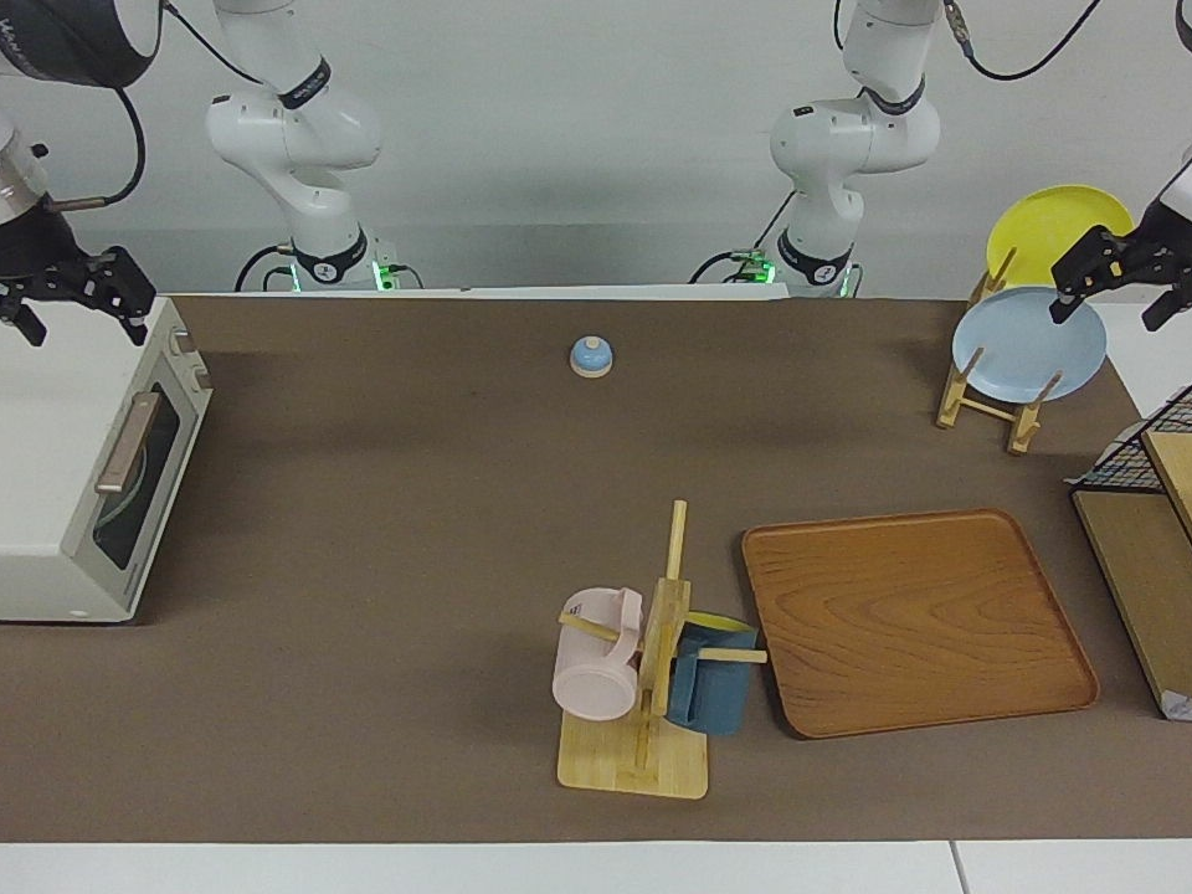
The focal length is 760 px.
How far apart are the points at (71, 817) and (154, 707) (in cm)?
12.4
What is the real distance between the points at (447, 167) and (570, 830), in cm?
143.5
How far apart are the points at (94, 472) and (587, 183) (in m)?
1.29
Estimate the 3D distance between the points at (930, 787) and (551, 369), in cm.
72.5
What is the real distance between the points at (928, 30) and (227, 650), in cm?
116.0
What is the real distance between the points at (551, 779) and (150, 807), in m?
0.42
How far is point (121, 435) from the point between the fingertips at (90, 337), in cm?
16.1
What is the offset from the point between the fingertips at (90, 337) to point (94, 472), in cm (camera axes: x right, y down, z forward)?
-5.2, 13.0, 9.2
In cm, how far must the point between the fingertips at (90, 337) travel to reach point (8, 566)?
25.2
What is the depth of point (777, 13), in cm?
148.4
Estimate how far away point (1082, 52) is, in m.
1.59
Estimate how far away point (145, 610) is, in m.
0.92
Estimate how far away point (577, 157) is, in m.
1.73
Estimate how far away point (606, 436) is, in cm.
109.2
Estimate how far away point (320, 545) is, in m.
0.98
